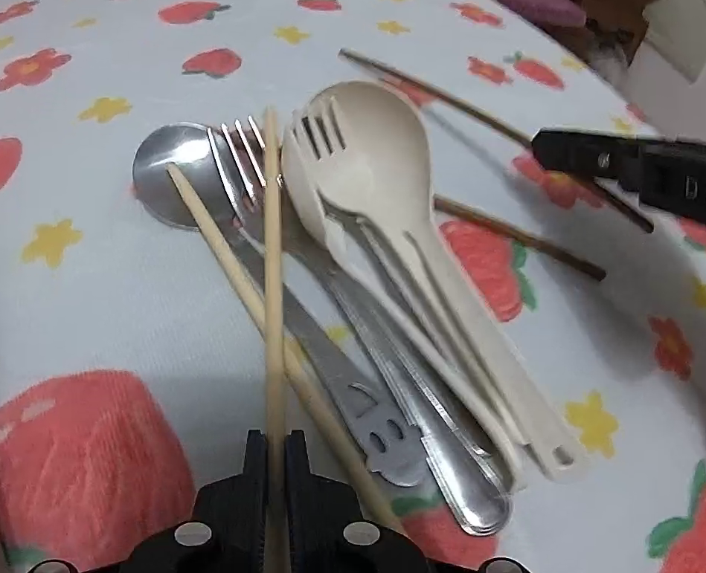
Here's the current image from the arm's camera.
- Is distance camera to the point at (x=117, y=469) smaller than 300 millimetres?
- yes
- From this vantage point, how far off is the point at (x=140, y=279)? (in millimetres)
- around 151 millimetres
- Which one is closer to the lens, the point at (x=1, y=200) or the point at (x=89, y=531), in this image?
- the point at (x=89, y=531)
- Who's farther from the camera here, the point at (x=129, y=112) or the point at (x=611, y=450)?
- the point at (x=129, y=112)
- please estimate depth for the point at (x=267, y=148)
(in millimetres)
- around 174 millimetres
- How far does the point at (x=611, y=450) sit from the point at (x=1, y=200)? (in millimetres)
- around 278 millimetres
